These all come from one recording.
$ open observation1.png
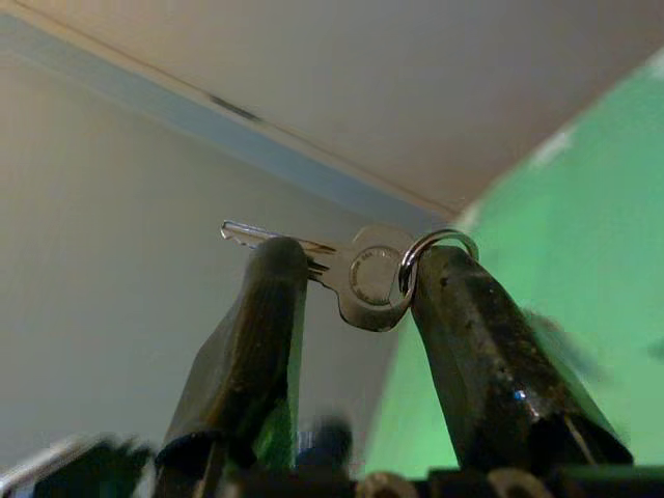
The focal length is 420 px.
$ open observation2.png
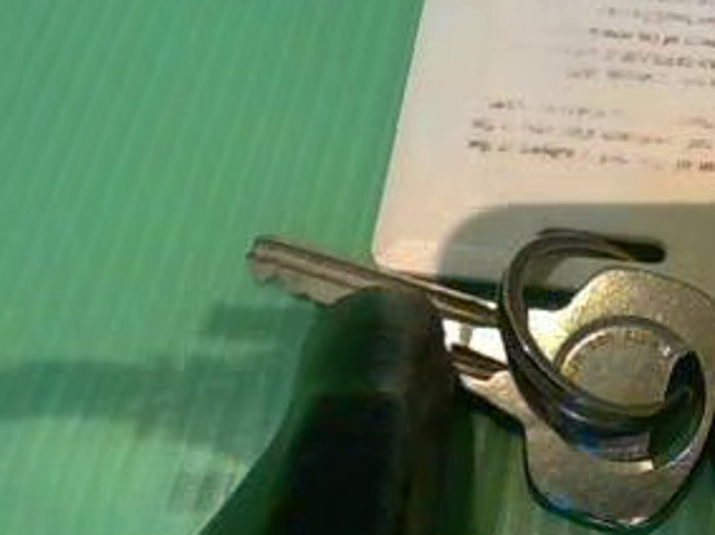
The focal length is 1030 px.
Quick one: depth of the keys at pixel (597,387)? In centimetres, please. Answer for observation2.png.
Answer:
9.8 cm.
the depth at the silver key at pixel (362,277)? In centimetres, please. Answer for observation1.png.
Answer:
9.9 cm.
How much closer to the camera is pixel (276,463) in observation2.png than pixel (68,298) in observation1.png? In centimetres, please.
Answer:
75.7 cm.
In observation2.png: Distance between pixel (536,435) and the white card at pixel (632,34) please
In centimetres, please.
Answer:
5.0 cm.
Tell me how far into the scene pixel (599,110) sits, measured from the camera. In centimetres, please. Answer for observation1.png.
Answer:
40.0 cm.
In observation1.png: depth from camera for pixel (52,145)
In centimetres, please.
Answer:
91.3 cm.
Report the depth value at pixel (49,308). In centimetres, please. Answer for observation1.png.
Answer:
81.8 cm.
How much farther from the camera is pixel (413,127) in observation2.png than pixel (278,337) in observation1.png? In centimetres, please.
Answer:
5.8 cm.
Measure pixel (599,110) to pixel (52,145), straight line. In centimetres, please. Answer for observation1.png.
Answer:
100.8 cm.
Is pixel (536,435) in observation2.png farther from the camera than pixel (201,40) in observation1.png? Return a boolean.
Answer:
False
